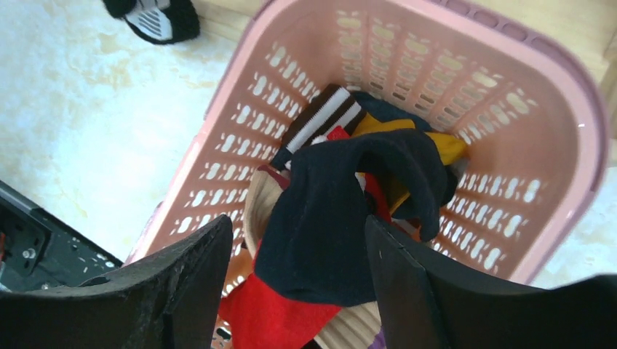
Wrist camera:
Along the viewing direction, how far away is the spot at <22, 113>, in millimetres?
436 millimetres

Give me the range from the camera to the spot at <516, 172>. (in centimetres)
19.7 centimetres

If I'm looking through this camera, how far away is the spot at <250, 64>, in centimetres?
18.6 centimetres

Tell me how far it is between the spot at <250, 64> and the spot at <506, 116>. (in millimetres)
161 millimetres

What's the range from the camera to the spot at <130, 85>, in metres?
0.399 metres

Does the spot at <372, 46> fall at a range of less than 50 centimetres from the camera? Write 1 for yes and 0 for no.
1

